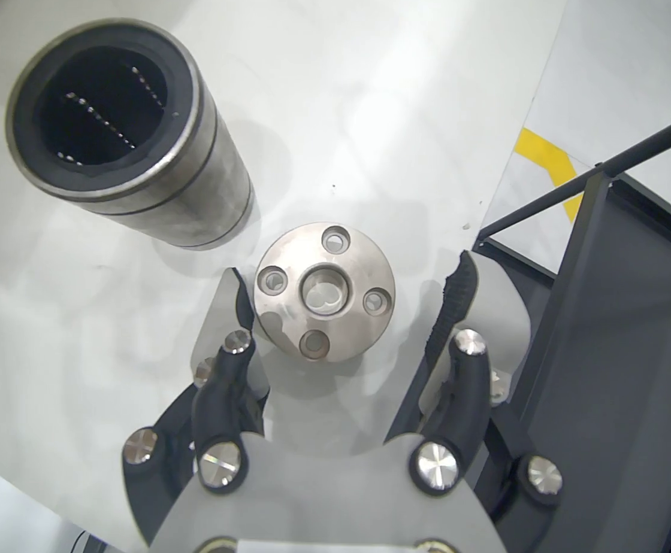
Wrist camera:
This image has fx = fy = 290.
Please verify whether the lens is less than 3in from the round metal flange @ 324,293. nope
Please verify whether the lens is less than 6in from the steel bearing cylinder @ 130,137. yep
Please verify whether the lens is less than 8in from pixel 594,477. nope
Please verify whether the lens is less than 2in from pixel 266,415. nope
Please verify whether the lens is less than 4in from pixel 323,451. nope
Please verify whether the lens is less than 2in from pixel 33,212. nope
